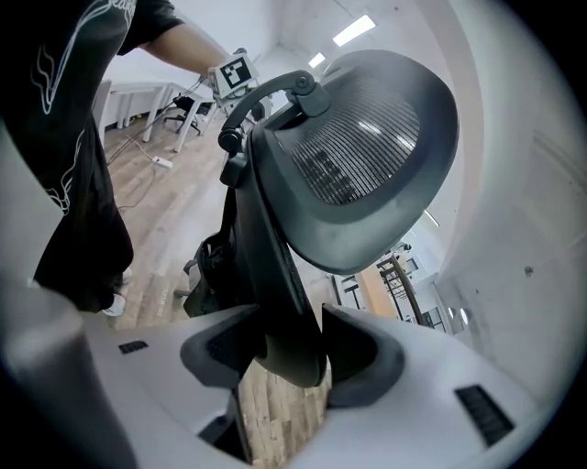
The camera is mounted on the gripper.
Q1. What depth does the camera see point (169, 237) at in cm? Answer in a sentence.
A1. The depth is 80.3 cm.

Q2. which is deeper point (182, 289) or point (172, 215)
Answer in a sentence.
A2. The more distant is point (172, 215).

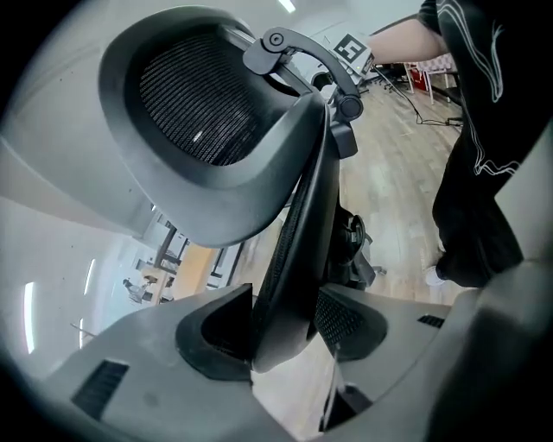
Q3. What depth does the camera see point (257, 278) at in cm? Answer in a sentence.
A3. The depth is 144.3 cm.

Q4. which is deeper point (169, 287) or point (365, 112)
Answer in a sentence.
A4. The more distant is point (169, 287).

